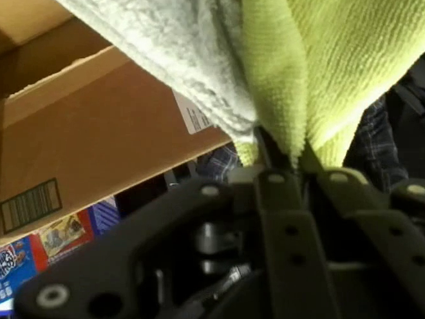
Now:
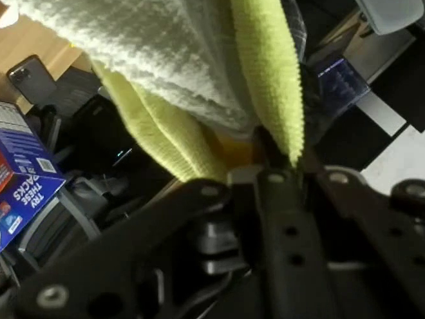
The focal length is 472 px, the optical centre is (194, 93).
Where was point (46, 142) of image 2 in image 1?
hidden
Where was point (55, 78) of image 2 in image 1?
hidden
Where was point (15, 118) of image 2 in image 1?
hidden
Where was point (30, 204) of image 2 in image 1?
hidden
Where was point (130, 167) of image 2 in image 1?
hidden
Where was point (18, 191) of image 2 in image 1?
hidden
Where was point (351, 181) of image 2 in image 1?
on the gripper
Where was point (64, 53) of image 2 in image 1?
hidden
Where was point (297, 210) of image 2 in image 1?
on the gripper
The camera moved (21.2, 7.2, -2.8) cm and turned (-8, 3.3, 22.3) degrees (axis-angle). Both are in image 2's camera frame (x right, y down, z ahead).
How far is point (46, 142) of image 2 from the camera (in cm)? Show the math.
In image 1: hidden, so can't triangulate
Estimated depth: about 254.8 cm
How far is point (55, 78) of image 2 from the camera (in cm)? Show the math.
In image 1: hidden, so can't triangulate
Estimated depth: about 112.8 cm
